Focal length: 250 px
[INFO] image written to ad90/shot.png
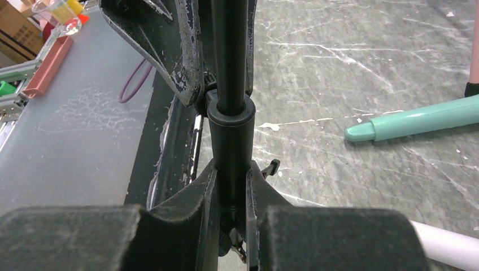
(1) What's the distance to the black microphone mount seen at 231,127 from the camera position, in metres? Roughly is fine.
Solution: 0.09 m.
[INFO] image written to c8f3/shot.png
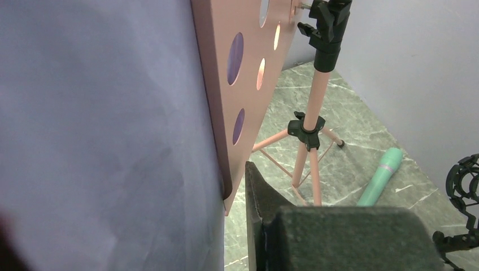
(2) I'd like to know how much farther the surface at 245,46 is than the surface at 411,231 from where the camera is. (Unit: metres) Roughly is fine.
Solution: 0.06 m.
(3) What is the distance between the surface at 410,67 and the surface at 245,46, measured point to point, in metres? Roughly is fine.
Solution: 0.63 m.
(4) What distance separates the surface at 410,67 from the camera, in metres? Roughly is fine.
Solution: 0.57 m.
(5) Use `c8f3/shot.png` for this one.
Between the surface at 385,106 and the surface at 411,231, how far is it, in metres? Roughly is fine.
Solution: 0.76 m.
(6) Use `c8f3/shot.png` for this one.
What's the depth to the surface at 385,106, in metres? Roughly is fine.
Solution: 0.68 m.
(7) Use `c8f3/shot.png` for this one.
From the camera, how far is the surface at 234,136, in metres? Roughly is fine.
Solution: 0.10 m.
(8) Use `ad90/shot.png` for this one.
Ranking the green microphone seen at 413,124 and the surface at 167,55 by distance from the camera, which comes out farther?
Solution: The green microphone seen at 413,124.
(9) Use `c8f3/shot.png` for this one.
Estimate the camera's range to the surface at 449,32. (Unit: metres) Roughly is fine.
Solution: 0.46 m.
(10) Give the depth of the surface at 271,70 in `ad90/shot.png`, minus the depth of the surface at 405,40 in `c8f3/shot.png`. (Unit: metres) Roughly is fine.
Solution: -0.10 m.
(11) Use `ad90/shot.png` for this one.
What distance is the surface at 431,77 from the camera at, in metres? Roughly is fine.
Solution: 0.37 m.
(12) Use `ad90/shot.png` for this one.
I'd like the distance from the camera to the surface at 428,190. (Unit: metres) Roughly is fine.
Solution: 0.30 m.
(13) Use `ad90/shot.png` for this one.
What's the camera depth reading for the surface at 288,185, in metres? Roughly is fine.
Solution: 0.34 m.
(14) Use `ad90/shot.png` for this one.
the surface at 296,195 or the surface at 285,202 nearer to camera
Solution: The surface at 285,202.
